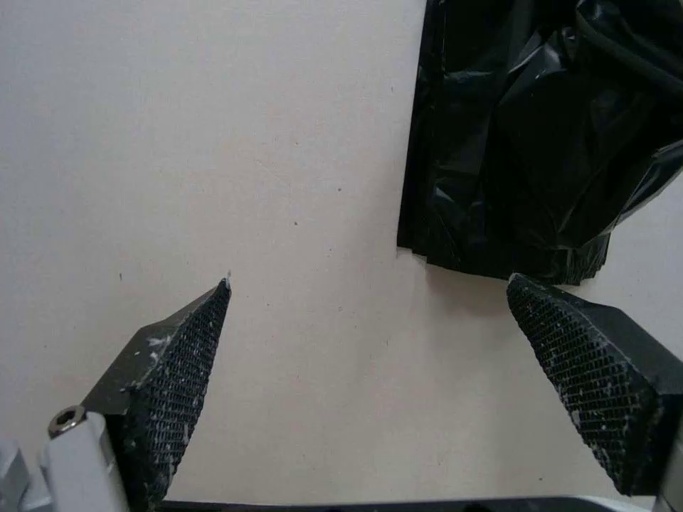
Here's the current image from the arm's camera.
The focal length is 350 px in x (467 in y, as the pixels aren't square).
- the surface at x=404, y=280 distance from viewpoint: 52 centimeters
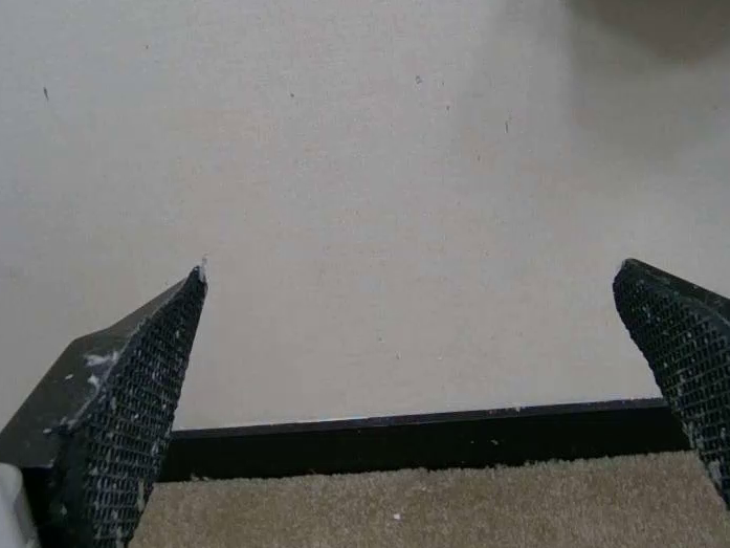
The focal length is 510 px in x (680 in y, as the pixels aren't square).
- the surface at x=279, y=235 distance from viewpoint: 49 centimeters
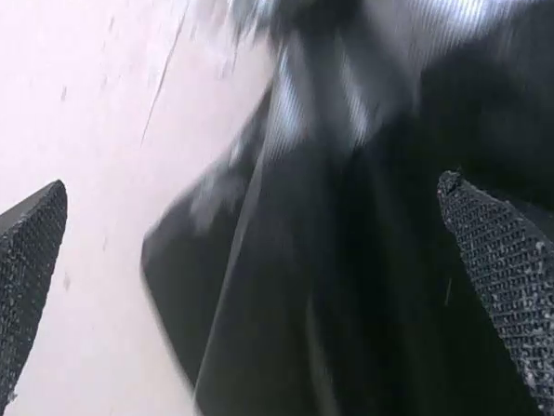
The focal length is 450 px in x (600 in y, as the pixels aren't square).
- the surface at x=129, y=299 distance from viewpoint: 27 centimeters
